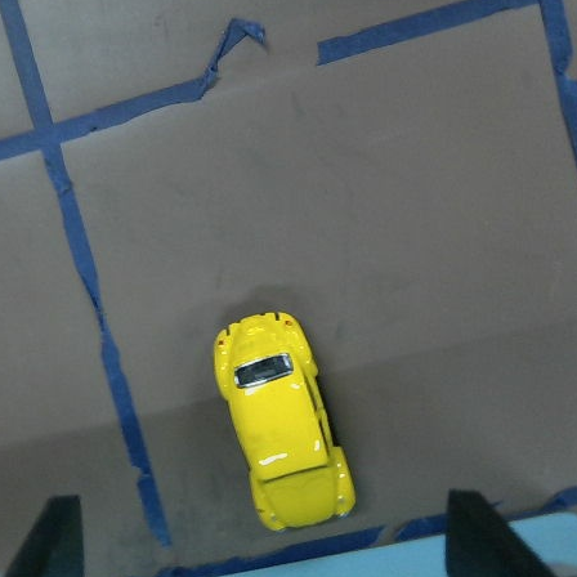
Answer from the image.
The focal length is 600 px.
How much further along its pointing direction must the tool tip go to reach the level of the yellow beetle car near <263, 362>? Estimated 0.112 meters.
